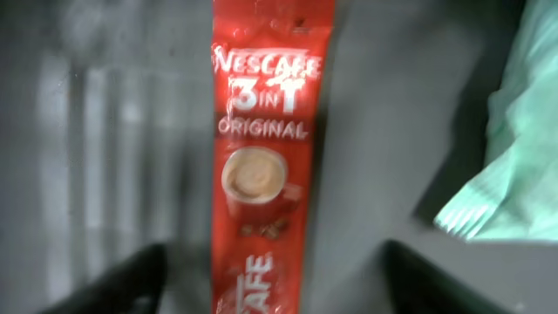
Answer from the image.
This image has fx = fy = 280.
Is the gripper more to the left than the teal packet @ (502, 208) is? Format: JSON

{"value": true}

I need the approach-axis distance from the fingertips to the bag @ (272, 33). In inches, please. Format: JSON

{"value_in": 0.7}

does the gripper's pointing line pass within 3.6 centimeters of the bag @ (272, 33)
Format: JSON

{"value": false}

